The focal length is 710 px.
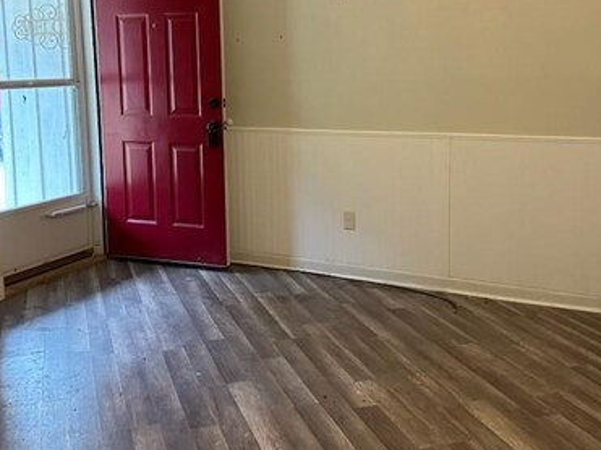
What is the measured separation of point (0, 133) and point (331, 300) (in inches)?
85.5

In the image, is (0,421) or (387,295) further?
(387,295)

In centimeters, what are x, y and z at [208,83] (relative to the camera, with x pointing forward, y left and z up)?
(427, 56, 87)

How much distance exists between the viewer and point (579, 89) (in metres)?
3.61

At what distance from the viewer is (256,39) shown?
4312 mm

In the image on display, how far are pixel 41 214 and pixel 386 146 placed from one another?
86.1 inches

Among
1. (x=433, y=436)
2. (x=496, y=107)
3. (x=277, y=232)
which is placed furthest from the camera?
(x=277, y=232)

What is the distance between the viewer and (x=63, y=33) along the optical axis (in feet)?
14.7

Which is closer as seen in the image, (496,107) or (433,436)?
(433,436)

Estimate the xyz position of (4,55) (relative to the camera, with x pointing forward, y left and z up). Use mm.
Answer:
(4073, 1756, 1000)

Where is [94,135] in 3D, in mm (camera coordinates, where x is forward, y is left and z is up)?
(4732, 1394, 609)

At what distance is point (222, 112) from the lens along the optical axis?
14.2 feet

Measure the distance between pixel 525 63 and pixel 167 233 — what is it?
94.0 inches

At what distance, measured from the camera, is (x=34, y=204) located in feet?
14.3

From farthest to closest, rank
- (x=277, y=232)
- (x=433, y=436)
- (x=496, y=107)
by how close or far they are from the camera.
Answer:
1. (x=277, y=232)
2. (x=496, y=107)
3. (x=433, y=436)

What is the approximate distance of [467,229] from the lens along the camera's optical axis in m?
3.98

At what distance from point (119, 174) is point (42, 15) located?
1.12 metres

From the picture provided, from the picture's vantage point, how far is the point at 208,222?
4.45 metres

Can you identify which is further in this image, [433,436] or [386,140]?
[386,140]

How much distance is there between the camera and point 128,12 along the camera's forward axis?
14.2ft

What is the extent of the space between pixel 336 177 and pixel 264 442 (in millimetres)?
2045

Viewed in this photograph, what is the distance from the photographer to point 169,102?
4.39m

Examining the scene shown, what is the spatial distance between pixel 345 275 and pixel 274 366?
132 cm
